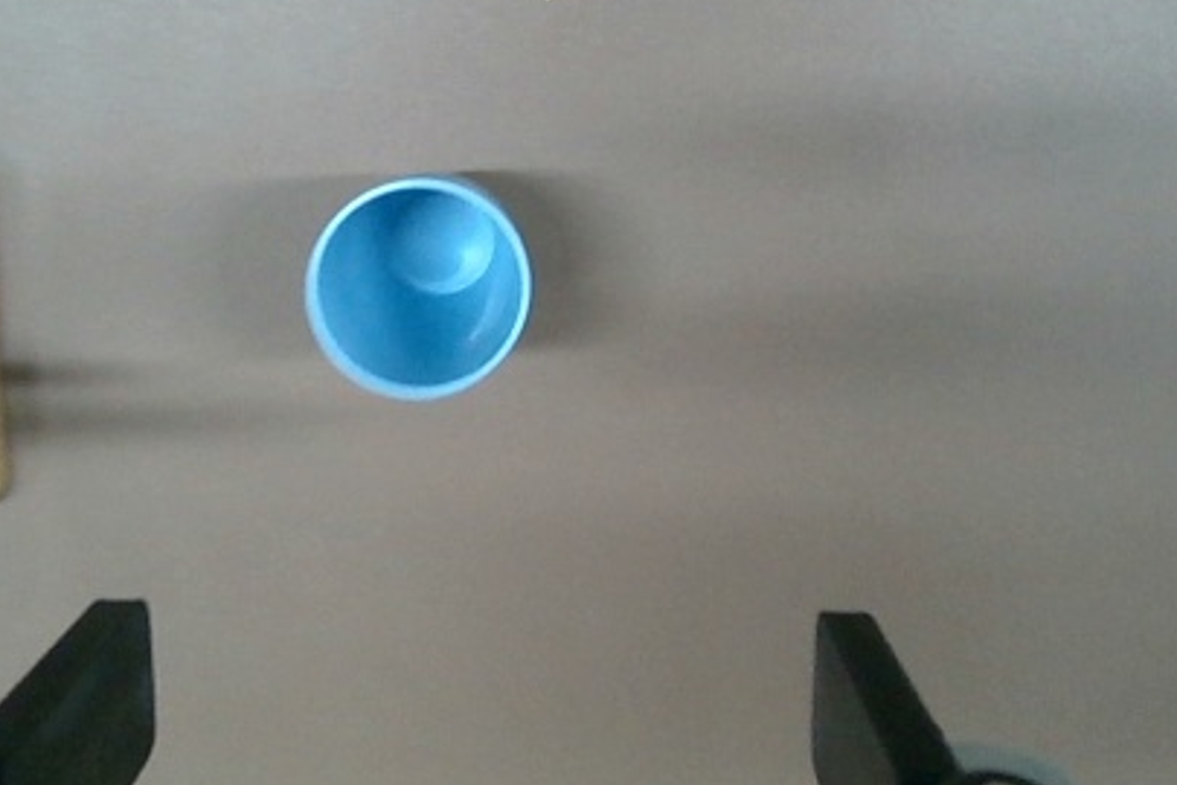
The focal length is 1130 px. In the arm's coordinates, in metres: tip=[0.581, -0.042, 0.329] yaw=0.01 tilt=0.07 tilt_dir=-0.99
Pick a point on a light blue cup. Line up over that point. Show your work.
Light blue cup: at (419, 277)
Where the gripper would land: (503, 289)
Offset right in the picture: about -0.037 m
Offset up in the picture: about 0.001 m
Picture right, in the arm's axes = (cos(yaw), sin(yaw)) = (cos(0.01), sin(0.01)) = (1.000, 0.010)
Picture up, in the arm's axes = (-sin(yaw), cos(yaw)) = (-0.010, 1.000)
Move = offset right * picture right + offset up * picture up = -0.037 * (1.000, 0.010) + 0.001 * (-0.010, 1.000) = (-0.037, 0.001) m
Goal = tip + move = (0.581, -0.042) + (-0.037, 0.001) = (0.544, -0.041) m
Length of the move = sqrt((-0.037)^2 + 0.001^2) = 0.037 m
Lined up before the move (within 0.02 m)? 0.037 >= 0.02, so no
